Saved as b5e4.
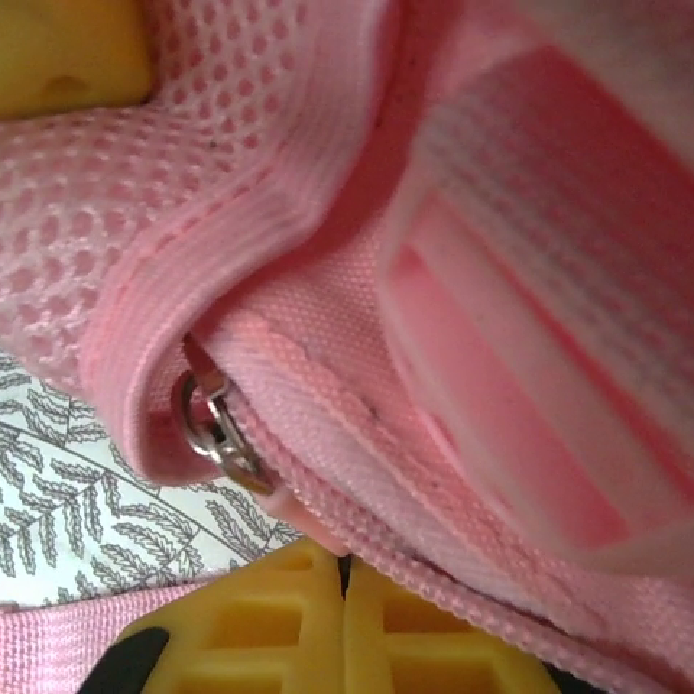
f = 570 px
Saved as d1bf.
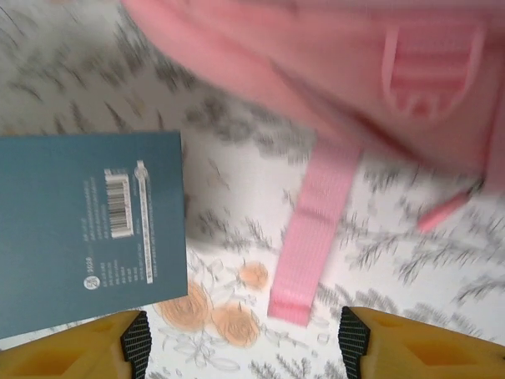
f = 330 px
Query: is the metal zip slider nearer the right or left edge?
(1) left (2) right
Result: (2) right
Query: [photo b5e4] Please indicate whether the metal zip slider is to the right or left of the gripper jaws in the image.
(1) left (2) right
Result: (1) left
